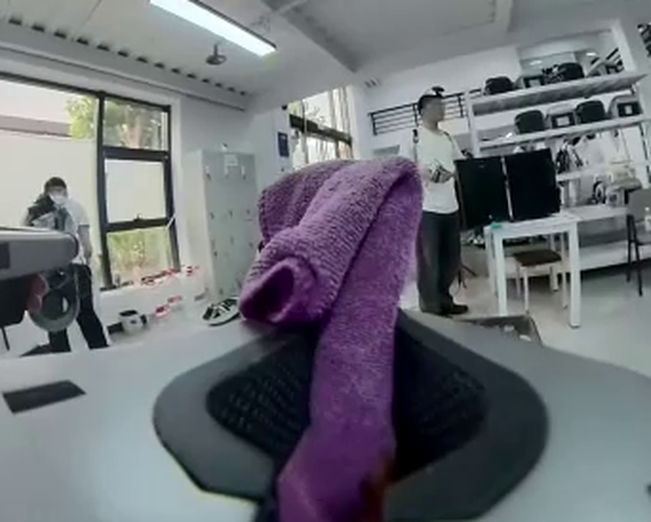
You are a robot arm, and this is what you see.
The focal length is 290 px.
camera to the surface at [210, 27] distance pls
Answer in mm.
1678 mm
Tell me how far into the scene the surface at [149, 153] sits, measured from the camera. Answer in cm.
325.2 cm
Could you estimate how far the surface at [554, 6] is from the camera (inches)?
67.3 in
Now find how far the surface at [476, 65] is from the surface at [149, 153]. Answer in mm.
6694 mm
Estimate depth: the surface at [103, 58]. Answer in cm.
218.5 cm
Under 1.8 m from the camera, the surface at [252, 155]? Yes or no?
no
